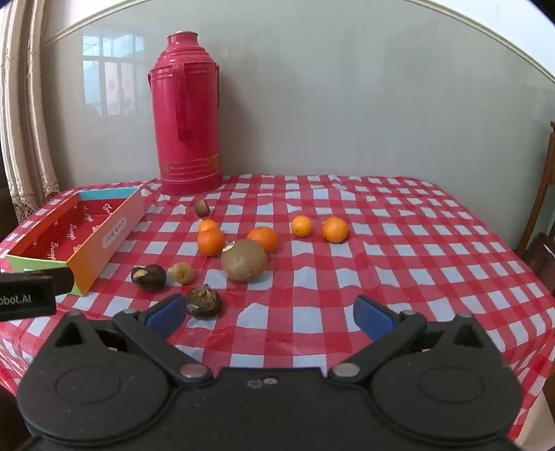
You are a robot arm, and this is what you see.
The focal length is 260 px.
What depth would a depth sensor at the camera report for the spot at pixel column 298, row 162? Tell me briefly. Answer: Close to 0.651 m.
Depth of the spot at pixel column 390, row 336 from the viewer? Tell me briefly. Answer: I'd estimate 0.070 m.
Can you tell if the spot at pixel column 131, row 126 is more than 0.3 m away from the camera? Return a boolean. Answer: true
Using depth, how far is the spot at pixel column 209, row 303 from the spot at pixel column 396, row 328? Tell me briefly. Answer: Roughly 0.209 m in a straight line.
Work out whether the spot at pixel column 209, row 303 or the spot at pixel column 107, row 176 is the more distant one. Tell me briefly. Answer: The spot at pixel column 107, row 176.
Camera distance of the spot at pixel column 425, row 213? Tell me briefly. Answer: The spot at pixel column 425, row 213 sits about 0.459 m away.
